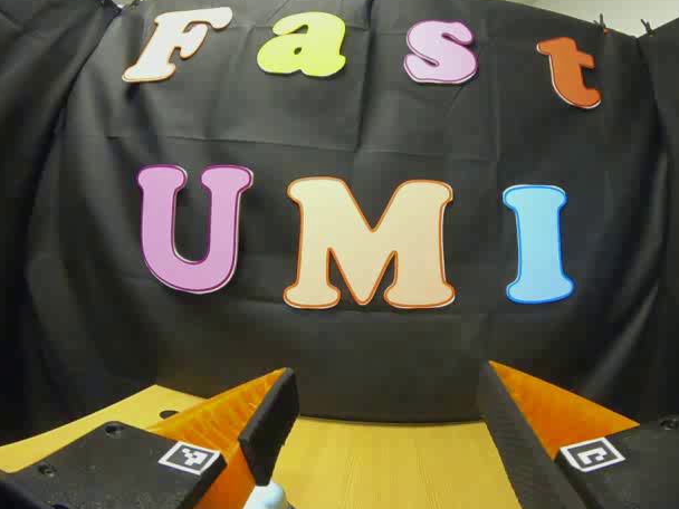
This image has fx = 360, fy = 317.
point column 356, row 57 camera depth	74.0 centimeters
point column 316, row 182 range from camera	72.2 centimeters
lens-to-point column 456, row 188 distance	72.2 centimeters
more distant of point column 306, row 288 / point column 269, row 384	Point column 306, row 288
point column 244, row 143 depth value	74.3 centimeters
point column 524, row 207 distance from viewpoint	69.7 centimeters
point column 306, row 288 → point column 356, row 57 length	62.2 centimeters
